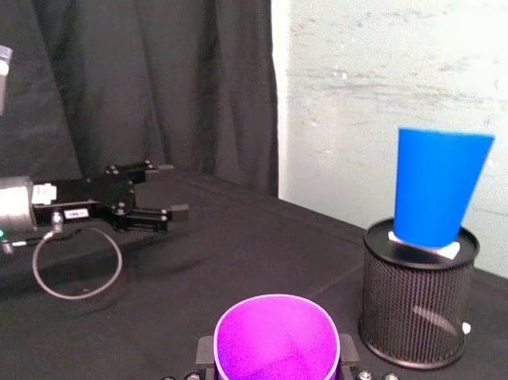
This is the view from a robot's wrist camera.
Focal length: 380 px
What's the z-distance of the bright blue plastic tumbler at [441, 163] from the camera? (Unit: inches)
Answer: Somewhere near 9.7 in.
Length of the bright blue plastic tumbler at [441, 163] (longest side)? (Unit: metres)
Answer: Somewhere around 0.081 m.
